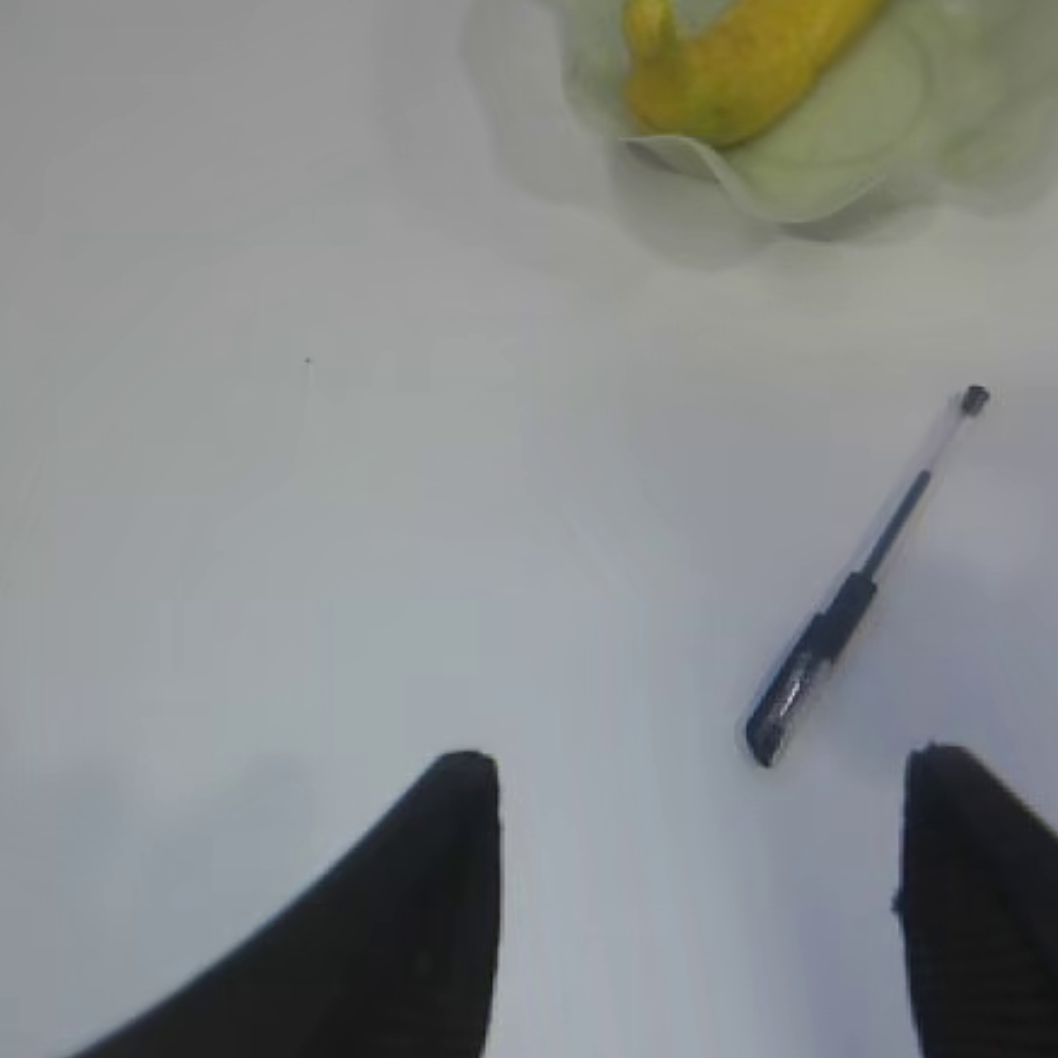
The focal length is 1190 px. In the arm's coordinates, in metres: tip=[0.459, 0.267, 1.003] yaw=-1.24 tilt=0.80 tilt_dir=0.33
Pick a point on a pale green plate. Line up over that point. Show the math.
Pale green plate: at (974, 76)
Going straight down, the gripper lands at: (685, 986)
Error right in the image ≈ 0.110 m
Error up in the image ≈ 0.331 m
Image right, in the arm's axes = (cos(yaw), sin(yaw)) = (cos(-1.24), sin(-1.24)) = (0.325, -0.946)
Image up, in the arm's axes = (-sin(yaw), cos(yaw)) = (0.946, 0.325)
Move = error right * image right + error up * image up = 0.110 * (0.325, -0.946) + 0.331 * (0.946, 0.325) = (0.349, 0.004) m
Target = tip + move = (0.459, 0.267) + (0.349, 0.004) = (0.808, 0.271) m
Length of the move = sqrt(0.349^2 + 0.004^2) = 0.349 m
Already lined up (within 0.02 m)? 0.349 >= 0.02, so no
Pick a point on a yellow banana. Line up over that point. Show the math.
Yellow banana: at (716, 88)
Going straight down, the gripper lands at: (685, 986)
Error right in the image ≈ 0.008 m
Error up in the image ≈ 0.284 m
Image right, in the arm's axes = (cos(yaw), sin(yaw)) = (cos(-1.24), sin(-1.24)) = (0.325, -0.946)
Image up, in the arm's axes = (-sin(yaw), cos(yaw)) = (0.946, 0.325)
Move = error right * image right + error up * image up = 0.008 * (0.325, -0.946) + 0.284 * (0.946, 0.325) = (0.271, 0.085) m
Target = tip + move = (0.459, 0.267) + (0.271, 0.085) = (0.730, 0.352) m
Length of the move = sqrt(0.271^2 + 0.085^2) = 0.284 m
Already lined up (within 0.02 m)? 0.284 >= 0.02, so no
